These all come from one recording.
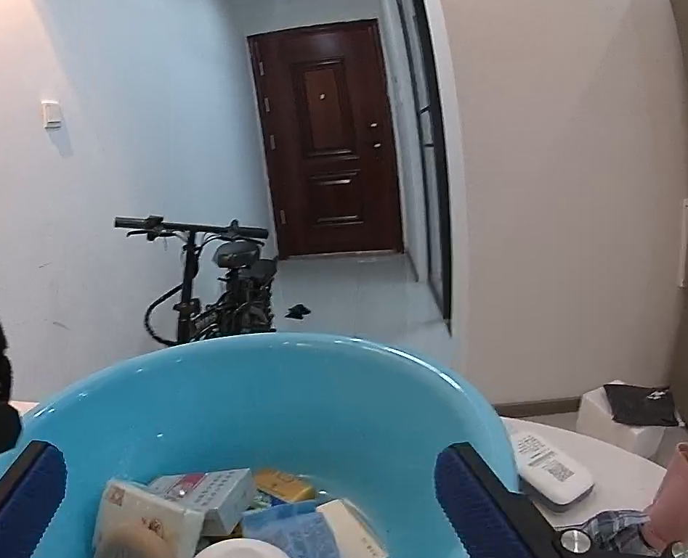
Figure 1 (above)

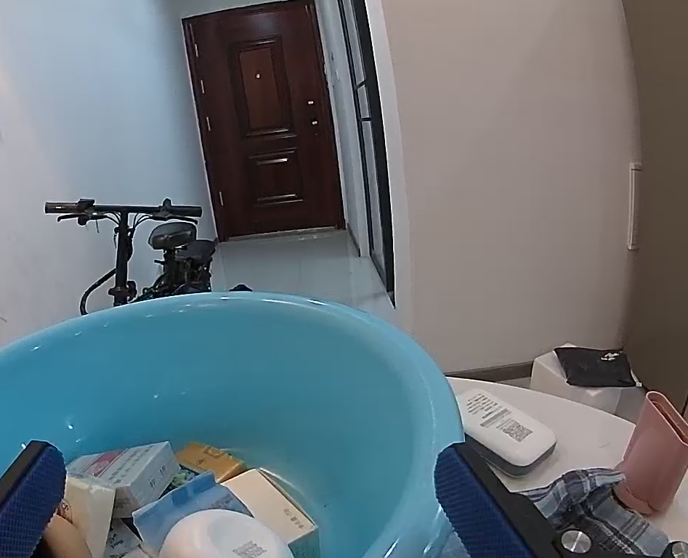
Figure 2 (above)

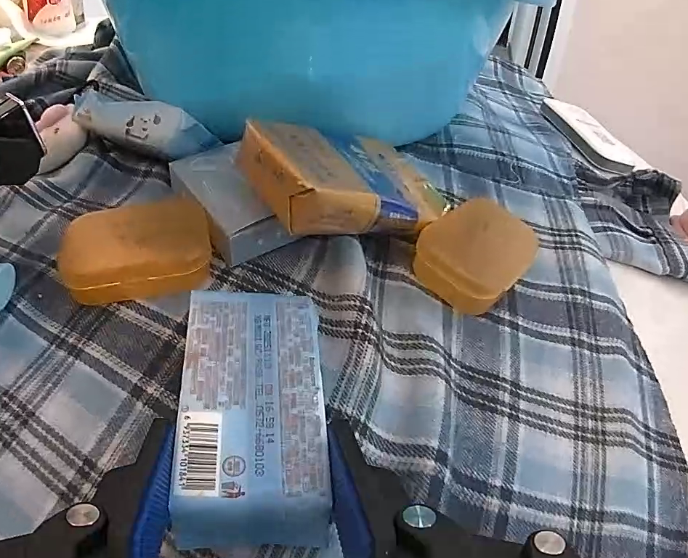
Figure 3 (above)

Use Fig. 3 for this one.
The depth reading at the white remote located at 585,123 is 0.34 meters.
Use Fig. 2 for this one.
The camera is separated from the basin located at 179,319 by 0.31 meters.
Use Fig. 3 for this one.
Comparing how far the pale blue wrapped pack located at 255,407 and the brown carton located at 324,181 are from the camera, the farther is the brown carton.
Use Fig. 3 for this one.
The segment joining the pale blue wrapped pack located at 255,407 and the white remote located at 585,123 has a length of 0.38 meters.
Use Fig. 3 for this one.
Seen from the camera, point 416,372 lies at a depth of 0.15 meters.
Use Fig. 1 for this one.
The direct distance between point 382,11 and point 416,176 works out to 1.47 meters.
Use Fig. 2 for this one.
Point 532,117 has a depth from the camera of 1.33 meters.
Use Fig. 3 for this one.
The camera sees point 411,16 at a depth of 0.17 meters.
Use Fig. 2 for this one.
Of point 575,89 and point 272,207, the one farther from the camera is point 272,207.
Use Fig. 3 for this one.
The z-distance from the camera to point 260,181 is 0.16 meters.
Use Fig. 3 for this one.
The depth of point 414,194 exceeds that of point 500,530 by 0.07 meters.
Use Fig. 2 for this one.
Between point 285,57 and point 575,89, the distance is 2.85 meters.
